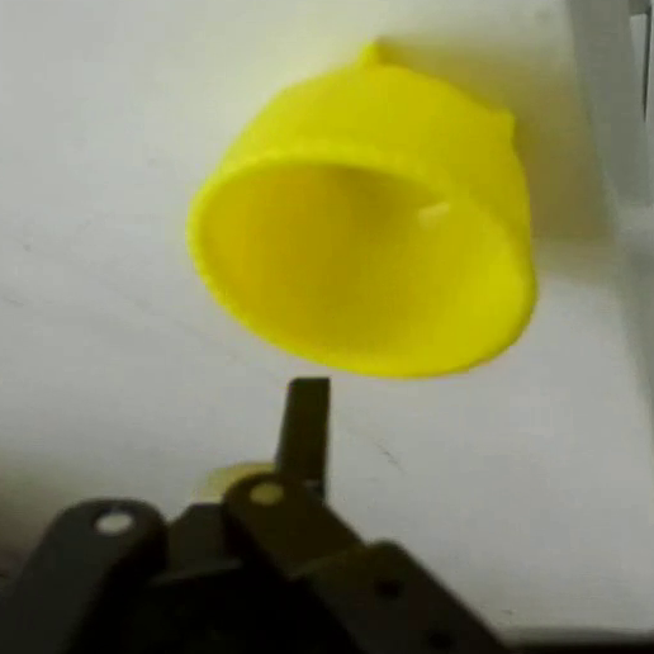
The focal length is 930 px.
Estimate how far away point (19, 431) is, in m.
0.32
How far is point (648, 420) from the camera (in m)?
0.23
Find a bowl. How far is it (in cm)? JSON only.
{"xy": [360, 232], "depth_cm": 17.9}
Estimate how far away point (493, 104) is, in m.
0.16
